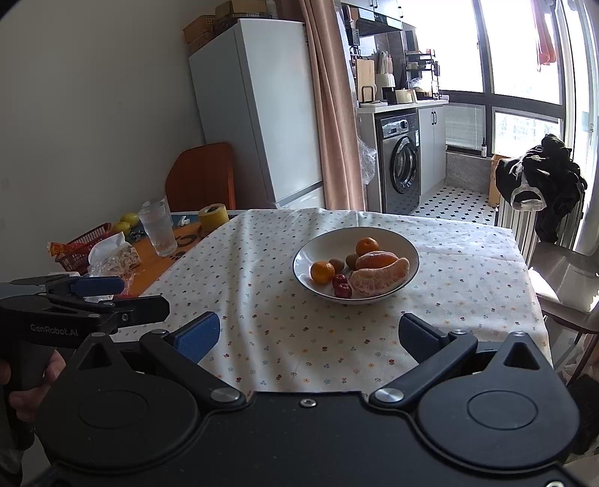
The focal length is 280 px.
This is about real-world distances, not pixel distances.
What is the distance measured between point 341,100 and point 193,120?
0.816 m

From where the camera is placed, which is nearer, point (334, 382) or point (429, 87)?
point (334, 382)

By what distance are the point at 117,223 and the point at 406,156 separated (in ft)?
6.237

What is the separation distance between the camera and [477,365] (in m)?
0.070

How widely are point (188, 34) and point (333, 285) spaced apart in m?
1.520

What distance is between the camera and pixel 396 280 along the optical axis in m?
0.390

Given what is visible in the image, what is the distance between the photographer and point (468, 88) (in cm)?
210.2

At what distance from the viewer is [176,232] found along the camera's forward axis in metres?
0.763

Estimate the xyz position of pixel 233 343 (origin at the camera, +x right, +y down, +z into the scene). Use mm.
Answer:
(-107, 138, 375)

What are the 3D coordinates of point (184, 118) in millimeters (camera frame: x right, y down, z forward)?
(-683, -710, 1314)

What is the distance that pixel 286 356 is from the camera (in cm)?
34.2

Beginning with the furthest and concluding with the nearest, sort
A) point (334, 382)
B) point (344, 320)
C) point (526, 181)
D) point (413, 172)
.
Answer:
point (413, 172) → point (526, 181) → point (344, 320) → point (334, 382)

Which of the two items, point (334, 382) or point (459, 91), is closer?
point (334, 382)

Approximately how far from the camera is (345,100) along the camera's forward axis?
1.280m

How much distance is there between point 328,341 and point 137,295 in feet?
1.370

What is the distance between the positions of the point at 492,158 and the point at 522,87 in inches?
31.75

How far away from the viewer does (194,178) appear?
1.317 meters

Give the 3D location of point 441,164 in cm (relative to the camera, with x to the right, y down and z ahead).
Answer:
(133.4, -83.0, 247.9)

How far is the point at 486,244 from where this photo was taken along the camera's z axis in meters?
0.480

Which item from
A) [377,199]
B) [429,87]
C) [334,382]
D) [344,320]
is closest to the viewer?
[334,382]

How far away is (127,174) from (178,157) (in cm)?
31.2

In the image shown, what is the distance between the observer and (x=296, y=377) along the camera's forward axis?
0.314m

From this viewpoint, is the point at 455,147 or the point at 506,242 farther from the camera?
the point at 455,147
